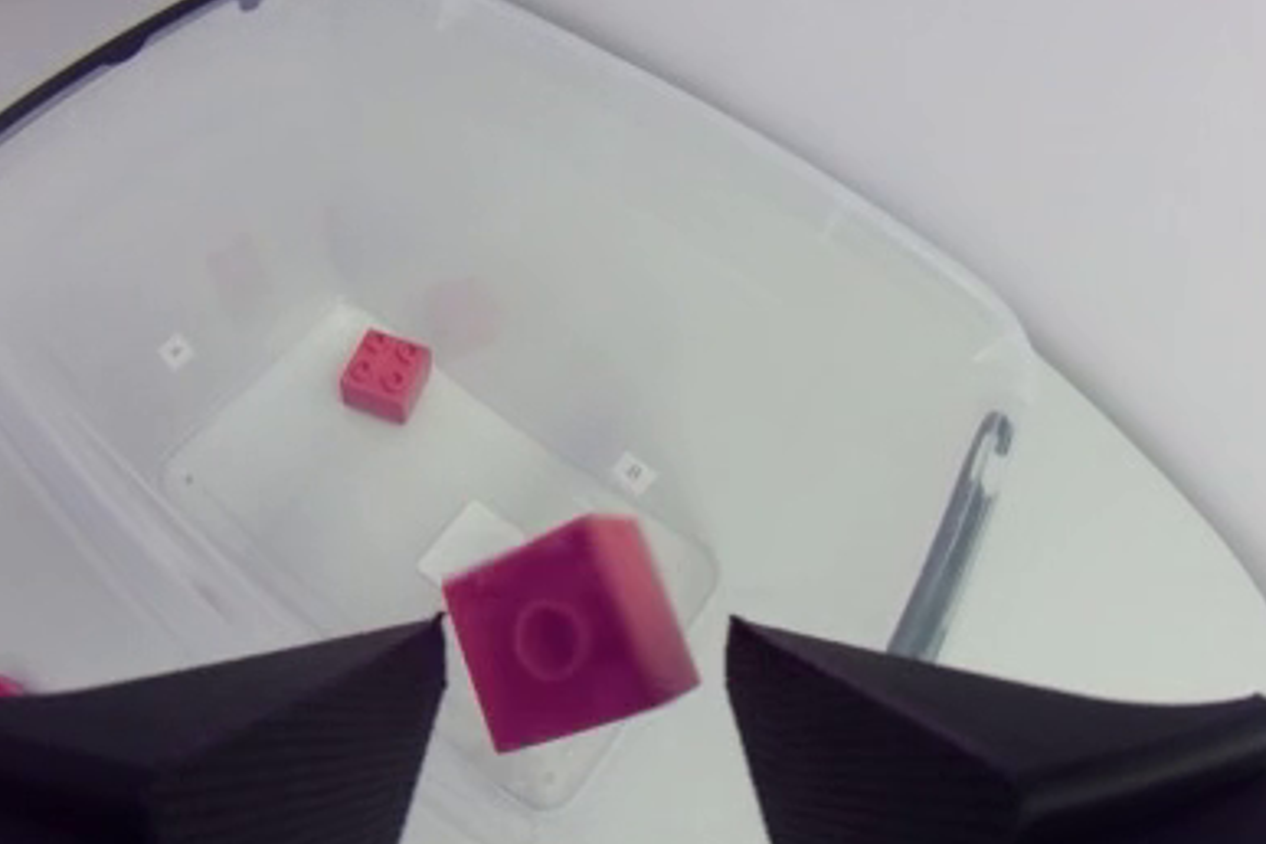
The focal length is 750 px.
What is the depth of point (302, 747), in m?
0.07
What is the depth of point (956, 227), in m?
0.44
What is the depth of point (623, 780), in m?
0.27
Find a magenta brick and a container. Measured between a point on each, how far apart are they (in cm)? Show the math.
Magenta brick: at (564, 616), depth ≈ 11.4 cm
Container: at (368, 155), depth ≈ 27.2 cm
Difference across the image ≈ 16.6 cm
Depth difference = 27.2 − 11.4 = 15.8 cm
Straight-line distance = √(difference across the image² + depth difference²) = √(16.6² + 15.8²) = 22.9 cm
